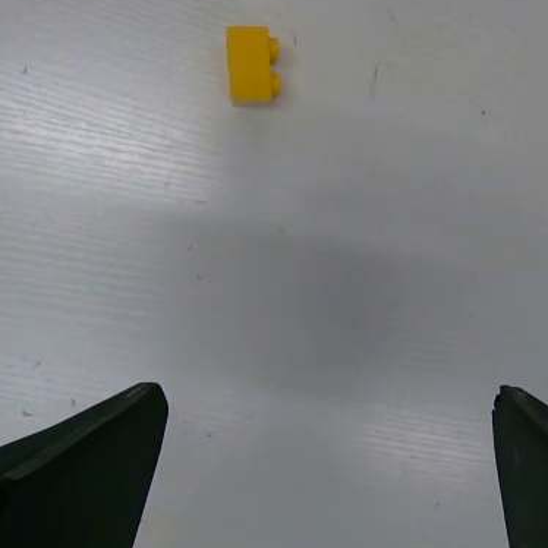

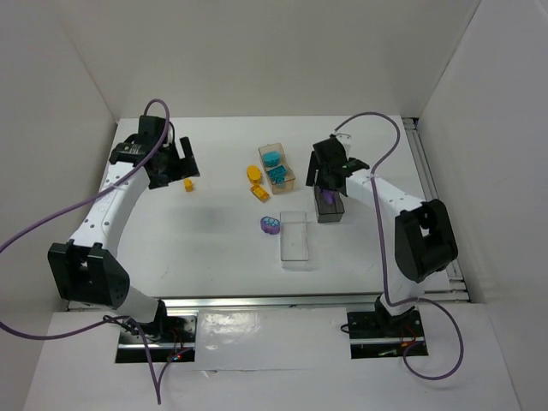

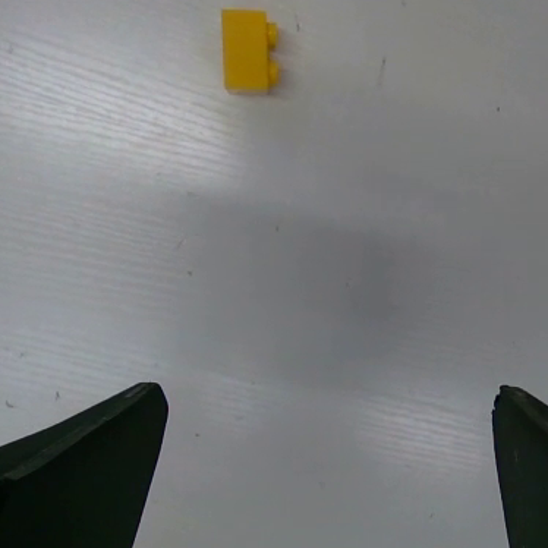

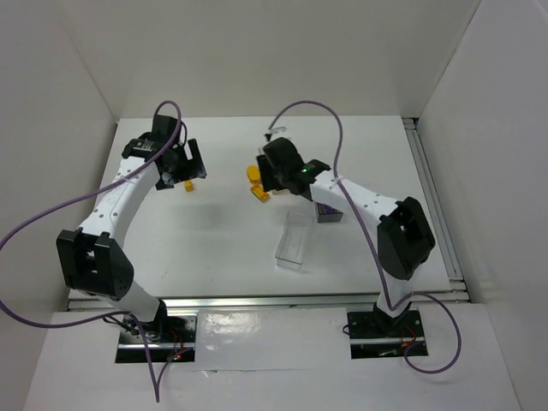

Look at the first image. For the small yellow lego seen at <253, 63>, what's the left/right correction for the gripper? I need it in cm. 3.5 cm to the left
